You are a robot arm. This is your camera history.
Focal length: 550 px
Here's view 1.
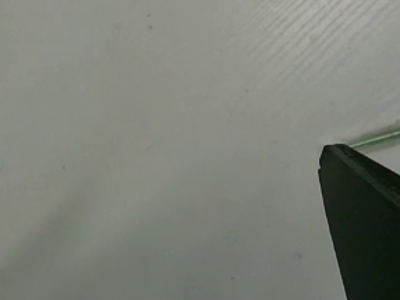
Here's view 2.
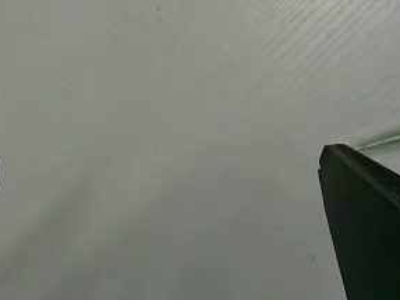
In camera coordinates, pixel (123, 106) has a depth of 283 mm.
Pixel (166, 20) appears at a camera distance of 276 mm.
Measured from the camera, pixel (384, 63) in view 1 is 277 mm away.
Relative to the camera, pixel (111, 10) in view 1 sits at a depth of 288 mm.
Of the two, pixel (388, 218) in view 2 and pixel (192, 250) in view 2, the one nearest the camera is pixel (388, 218) in view 2.
